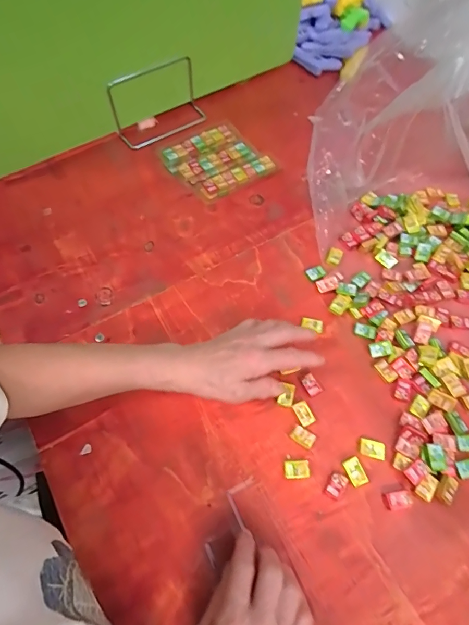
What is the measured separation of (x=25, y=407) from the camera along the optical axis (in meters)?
0.363

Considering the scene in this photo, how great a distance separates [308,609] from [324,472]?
0.393ft

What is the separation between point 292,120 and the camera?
2.202 ft

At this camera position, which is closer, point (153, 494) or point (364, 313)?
point (153, 494)

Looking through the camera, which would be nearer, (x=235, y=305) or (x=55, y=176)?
(x=235, y=305)

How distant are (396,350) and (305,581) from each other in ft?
0.872

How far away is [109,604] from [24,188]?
564mm

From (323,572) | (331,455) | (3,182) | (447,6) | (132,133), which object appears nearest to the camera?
(323,572)

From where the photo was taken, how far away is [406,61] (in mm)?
485

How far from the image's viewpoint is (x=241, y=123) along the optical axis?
0.725 metres

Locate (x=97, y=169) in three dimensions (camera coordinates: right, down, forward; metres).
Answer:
(-0.224, -0.233, 0.612)

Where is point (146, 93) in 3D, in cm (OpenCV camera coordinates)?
(-14.5, -36.0, 61.6)

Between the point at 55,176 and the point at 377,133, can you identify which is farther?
the point at 55,176

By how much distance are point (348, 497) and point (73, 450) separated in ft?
0.971

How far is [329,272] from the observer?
51.5 centimetres

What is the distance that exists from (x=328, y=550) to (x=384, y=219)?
430mm

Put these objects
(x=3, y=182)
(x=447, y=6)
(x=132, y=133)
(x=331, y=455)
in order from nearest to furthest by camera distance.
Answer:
(x=331, y=455) < (x=447, y=6) < (x=3, y=182) < (x=132, y=133)

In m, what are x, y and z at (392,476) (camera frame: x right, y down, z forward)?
(0.167, 0.174, 0.398)

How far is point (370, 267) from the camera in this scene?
20.73 inches

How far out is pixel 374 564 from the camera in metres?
0.364

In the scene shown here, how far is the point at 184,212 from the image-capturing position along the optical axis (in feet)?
1.865

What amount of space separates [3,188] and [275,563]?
0.626m

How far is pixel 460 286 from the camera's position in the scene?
50.8 cm
